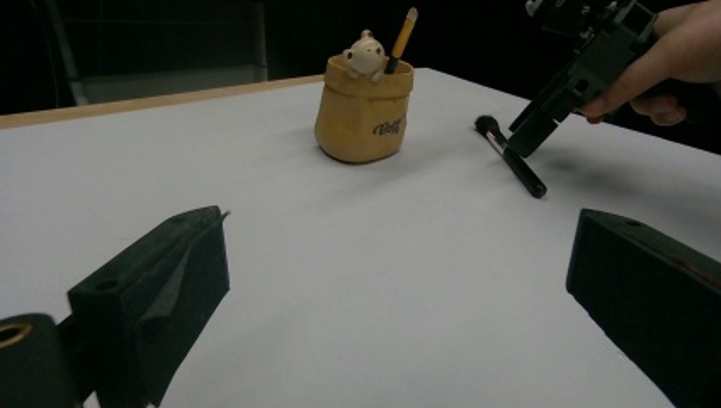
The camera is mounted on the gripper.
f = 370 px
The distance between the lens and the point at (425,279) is 21.6 centimeters.
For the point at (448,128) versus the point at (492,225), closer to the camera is the point at (492,225).
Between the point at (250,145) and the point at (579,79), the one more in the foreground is the point at (579,79).
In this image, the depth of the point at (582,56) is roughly 27.9 centimeters.
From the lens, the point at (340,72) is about 29.1 centimeters away.
